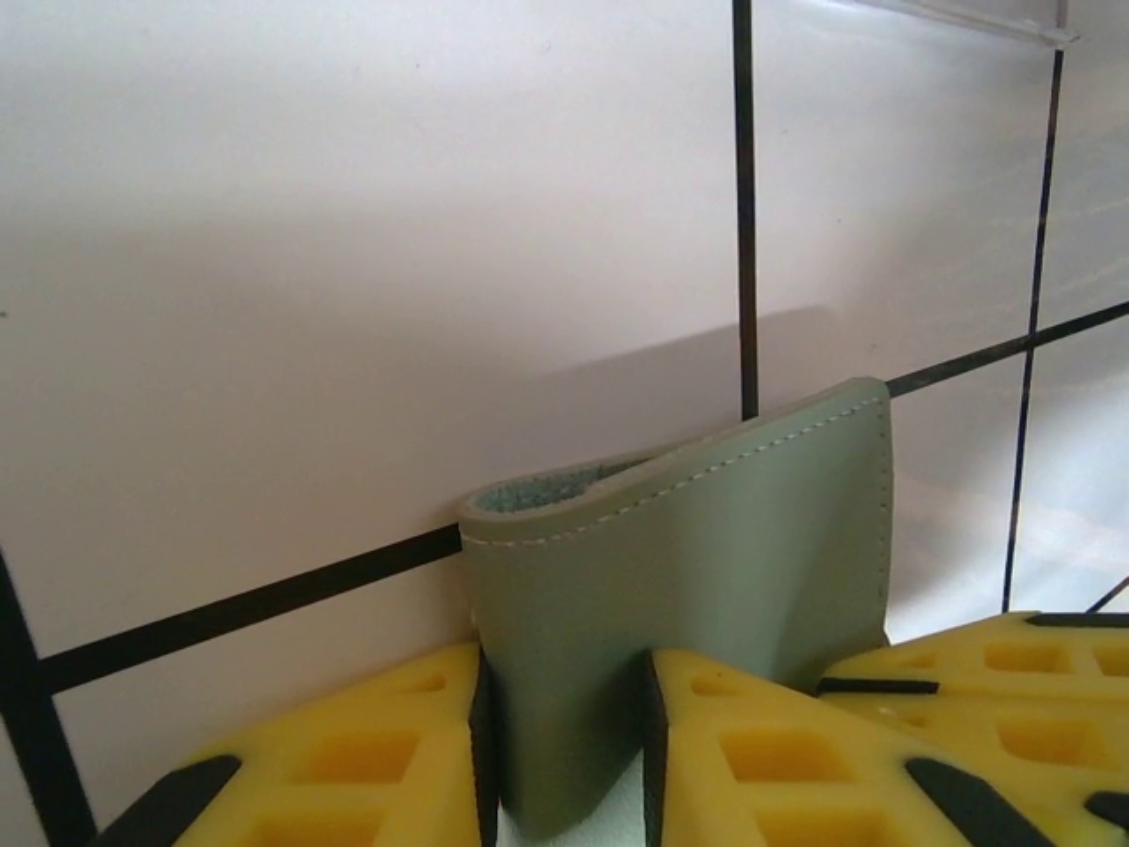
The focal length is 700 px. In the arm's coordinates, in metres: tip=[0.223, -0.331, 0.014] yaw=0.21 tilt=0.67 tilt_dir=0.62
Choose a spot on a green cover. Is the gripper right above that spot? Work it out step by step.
Green cover: at (734, 546)
Spot straight below the gripper: (571, 681)
Gap right in the picture ≈ 0.021 m
Gap up in the picture ≈ 0.017 m
Picture right, in the arm's axes = (cos(yaw), sin(yaw)) = (cos(0.21), sin(0.21)) = (0.978, 0.208)
Picture up, in the arm's axes = (-sin(yaw), cos(yaw)) = (-0.208, 0.978)
Move = gap right × picture right + gap up × picture up = 0.021 × (0.978, 0.208) + 0.017 × (-0.208, 0.978) = (0.017, 0.021) m
New position = tip + move = (0.223, -0.331) + (0.017, 0.021) = (0.240, -0.310) m
Distance to move = √(0.017² + 0.021²) = 0.027 m
Lined up (within 0.02 m)? 0.027 ≥ 0.02, so no
